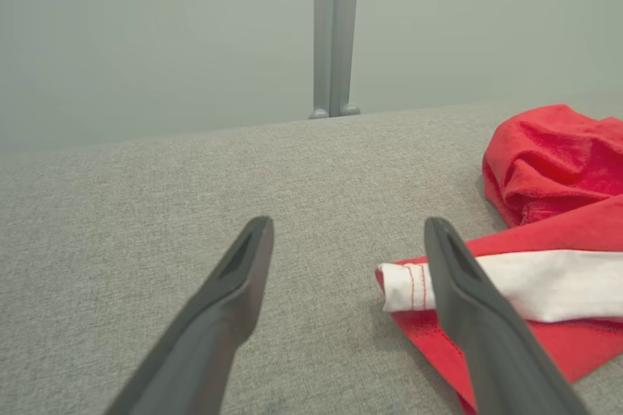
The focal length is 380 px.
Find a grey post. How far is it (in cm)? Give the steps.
Location: (340, 29)
Endpoints: (313, 29), (354, 29)
Apparent span = 354 - 313 = 41 px
Physical span ≈ 7.1 cm
Distance from the camera = focal length * physical span / apparent span = 380 * 7.1 / 41 = 65.8 cm
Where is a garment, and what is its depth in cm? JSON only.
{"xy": [617, 228], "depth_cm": 18.8}
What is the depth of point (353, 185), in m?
0.273
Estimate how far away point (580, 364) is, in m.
0.162
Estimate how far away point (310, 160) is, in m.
0.301
